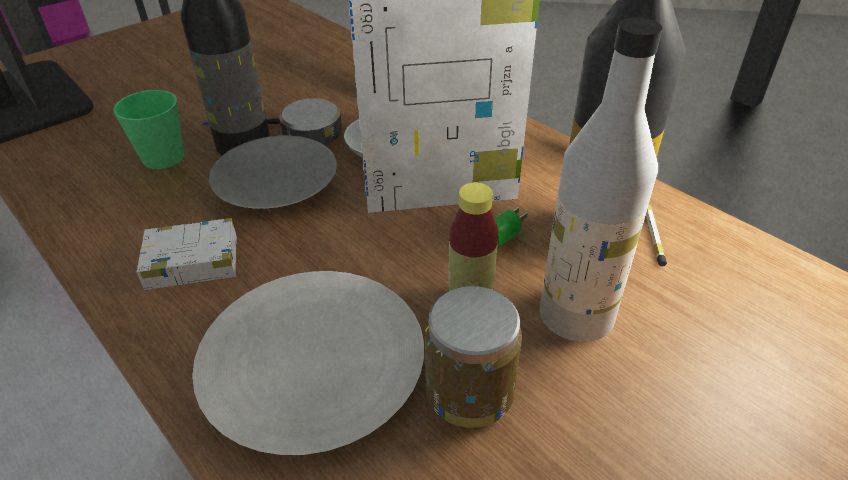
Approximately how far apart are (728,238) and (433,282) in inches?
13.67

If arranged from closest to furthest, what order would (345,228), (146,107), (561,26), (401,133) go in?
(401,133), (345,228), (146,107), (561,26)

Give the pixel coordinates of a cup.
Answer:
[154,131]

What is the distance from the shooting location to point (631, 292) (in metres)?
0.666

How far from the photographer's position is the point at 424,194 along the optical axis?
0.763m

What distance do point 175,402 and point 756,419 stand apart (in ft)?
1.688

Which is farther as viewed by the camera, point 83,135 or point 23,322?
point 23,322

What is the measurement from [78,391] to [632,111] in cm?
135.7

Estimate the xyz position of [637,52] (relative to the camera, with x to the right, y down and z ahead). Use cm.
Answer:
(15.0, -13.2, 44.4)

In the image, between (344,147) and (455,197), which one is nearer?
(455,197)

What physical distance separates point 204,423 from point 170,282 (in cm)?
18.6

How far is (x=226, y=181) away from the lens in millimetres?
801

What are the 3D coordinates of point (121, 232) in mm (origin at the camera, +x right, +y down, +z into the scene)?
(-358, -9, 749)

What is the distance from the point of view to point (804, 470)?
1.689 ft

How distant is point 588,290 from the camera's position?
570 millimetres

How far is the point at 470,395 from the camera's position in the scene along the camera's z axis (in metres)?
0.510

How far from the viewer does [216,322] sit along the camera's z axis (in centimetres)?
61.9

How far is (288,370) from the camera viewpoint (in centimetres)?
59.1

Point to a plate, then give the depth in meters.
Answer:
(308, 363), 0.597 meters
